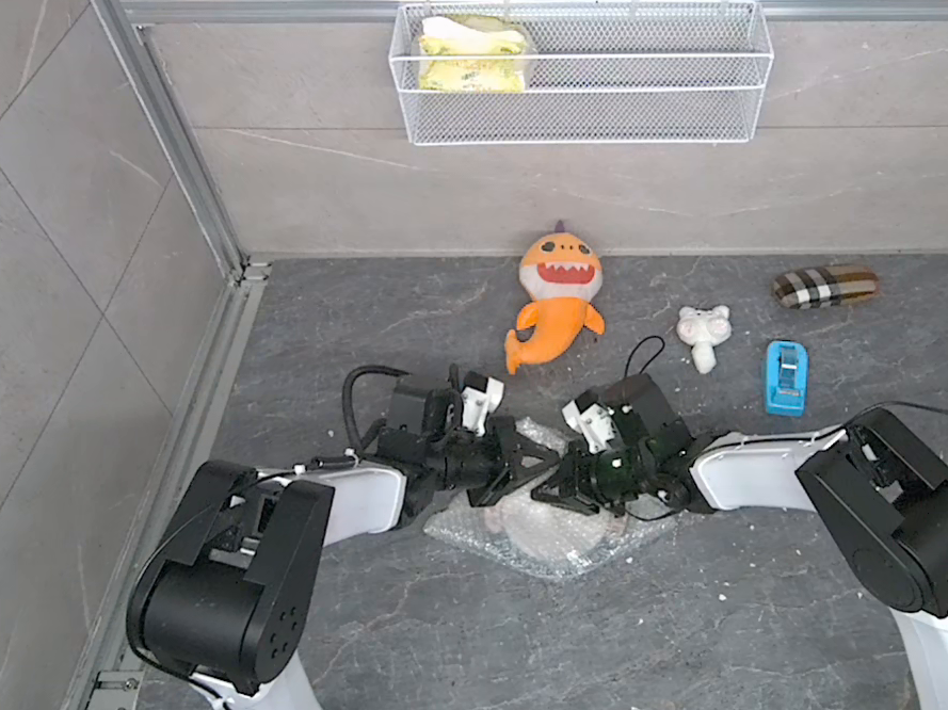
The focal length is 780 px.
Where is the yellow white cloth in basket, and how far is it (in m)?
(462, 53), 0.888 m
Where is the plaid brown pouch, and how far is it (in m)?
(823, 286), 1.144 m
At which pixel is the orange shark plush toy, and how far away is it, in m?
(560, 270), 1.100 m
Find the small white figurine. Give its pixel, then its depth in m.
(704, 331), 1.093 m
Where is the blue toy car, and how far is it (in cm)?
(789, 373), 104.5 cm
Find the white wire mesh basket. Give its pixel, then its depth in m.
(465, 75), 0.882 m
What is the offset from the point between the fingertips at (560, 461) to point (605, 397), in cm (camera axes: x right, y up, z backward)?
4.9, 8.2, 6.8
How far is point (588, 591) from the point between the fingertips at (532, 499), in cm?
12.7
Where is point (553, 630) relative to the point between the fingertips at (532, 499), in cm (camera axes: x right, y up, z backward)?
2.7, -12.8, 8.3
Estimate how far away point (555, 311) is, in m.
1.087
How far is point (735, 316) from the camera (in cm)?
115.4
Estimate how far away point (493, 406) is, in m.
0.910
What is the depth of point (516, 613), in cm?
87.6
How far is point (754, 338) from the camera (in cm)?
112.6
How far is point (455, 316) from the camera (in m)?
1.161
